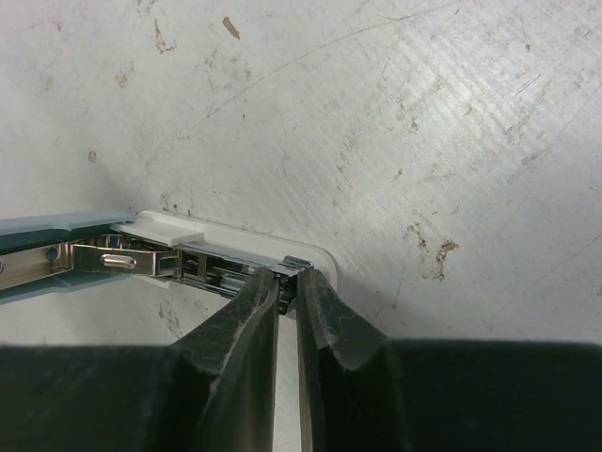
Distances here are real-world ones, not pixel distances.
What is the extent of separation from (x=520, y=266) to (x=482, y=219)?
1.9 cm

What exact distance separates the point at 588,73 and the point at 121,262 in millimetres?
170

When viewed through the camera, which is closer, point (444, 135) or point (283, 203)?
point (444, 135)

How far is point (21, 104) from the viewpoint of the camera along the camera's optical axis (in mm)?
256

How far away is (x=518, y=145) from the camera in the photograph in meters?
0.126

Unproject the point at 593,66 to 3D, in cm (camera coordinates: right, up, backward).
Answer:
(8.3, 4.5, -11.6)

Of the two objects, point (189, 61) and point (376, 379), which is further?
point (189, 61)

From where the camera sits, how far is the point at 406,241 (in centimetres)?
14.6

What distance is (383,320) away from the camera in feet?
0.503

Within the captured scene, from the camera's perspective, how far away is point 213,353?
0.071 meters

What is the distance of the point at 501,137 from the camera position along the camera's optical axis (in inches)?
5.06

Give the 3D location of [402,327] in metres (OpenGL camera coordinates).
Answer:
(0.037, -0.037, -0.150)

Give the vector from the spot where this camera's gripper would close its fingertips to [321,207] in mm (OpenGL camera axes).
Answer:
(12, 25, -12)

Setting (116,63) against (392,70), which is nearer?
(392,70)

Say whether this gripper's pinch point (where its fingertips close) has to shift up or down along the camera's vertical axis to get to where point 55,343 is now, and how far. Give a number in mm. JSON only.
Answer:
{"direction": "down", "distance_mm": 58}

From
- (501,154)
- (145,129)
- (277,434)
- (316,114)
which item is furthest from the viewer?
(145,129)

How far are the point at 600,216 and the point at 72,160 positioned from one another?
0.252 meters

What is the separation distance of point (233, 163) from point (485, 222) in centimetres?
10.4

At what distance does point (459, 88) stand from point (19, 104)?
10.45 inches

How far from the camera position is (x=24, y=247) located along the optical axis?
0.149 m

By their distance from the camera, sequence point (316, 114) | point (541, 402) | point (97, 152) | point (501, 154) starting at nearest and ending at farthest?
point (541, 402)
point (501, 154)
point (316, 114)
point (97, 152)

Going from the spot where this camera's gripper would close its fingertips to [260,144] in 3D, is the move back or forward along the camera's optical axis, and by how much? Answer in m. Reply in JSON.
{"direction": "forward", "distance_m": 0.023}

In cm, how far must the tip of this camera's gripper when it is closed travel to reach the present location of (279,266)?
0.7

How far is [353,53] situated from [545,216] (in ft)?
0.280

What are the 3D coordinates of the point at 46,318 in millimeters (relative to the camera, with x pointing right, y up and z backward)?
(-168, -61, -266)

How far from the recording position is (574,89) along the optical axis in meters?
0.118

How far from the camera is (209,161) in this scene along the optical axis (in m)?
0.186
